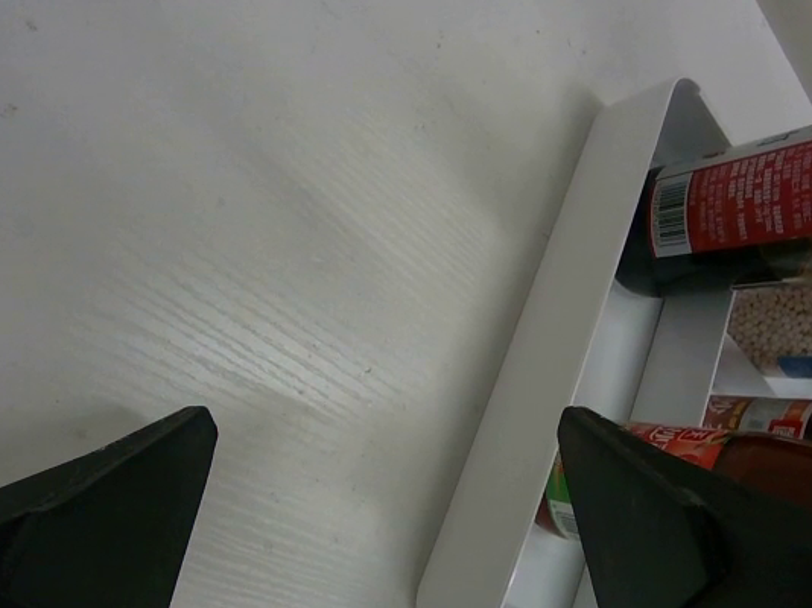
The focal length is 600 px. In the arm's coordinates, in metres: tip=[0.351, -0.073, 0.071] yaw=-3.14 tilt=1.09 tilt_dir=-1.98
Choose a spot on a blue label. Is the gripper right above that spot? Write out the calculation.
Blue label: at (811, 368)
Spot straight below the gripper: (281, 415)
Gap right in the picture ≈ 0.258 m
Gap up in the picture ≈ 0.020 m
Picture right, in the arm's axes = (cos(yaw), sin(yaw)) = (cos(-3.14), sin(-3.14)) = (-1.000, -0.002)
Picture up, in the arm's axes = (-sin(yaw), cos(yaw)) = (0.002, -1.000)
Move = gap right × picture right + gap up × picture up = 0.258 × (-1.000, -0.002) + 0.020 × (0.002, -1.000) = (-0.258, -0.021) m
New position = tip + move = (0.351, -0.073) + (-0.258, -0.021) = (0.093, -0.094) m
Distance to move = √((-0.258)² + (-0.021)²) = 0.259 m
Lined up (within 0.02 m)? 0.259 ≥ 0.02, so no
